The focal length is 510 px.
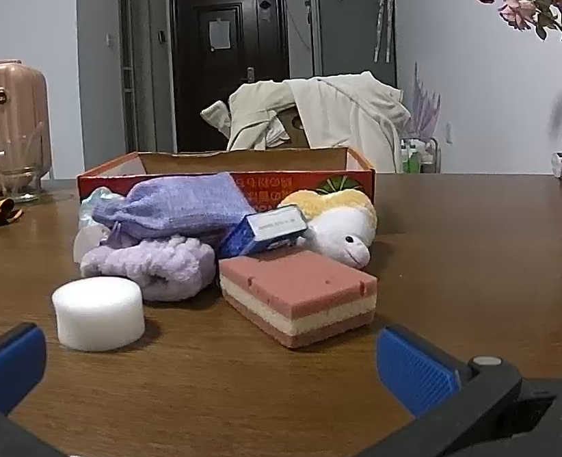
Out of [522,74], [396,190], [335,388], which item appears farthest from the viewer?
[522,74]

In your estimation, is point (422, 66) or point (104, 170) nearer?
point (104, 170)

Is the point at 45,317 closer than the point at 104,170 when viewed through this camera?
Yes

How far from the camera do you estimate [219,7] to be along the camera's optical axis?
475.1 cm

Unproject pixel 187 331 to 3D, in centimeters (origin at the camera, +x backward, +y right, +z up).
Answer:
(-33.5, -6.2, -7.0)

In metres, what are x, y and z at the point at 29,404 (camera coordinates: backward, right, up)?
(-0.241, -0.134, -0.098)

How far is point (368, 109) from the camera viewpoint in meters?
1.395

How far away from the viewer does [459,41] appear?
1.861 metres

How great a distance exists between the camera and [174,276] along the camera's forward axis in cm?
36.5

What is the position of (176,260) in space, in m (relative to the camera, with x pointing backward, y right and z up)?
(-0.368, -0.076, -0.024)

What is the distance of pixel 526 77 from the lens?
1.276 m

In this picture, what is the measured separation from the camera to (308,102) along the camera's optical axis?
56.54 inches

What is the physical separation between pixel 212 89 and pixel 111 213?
189.18 inches

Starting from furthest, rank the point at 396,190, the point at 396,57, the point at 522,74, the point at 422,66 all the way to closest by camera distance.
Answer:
the point at 396,57, the point at 422,66, the point at 522,74, the point at 396,190

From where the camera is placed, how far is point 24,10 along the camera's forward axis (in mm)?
2720

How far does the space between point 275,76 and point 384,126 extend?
3.750 metres

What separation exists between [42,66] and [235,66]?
240.7cm

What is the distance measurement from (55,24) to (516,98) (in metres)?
2.659

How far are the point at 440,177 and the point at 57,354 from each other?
0.757 m

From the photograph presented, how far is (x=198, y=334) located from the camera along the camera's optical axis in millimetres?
332

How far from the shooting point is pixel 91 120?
308.0 cm

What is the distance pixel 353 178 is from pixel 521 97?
1061 millimetres

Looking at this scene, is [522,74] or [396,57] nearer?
[522,74]
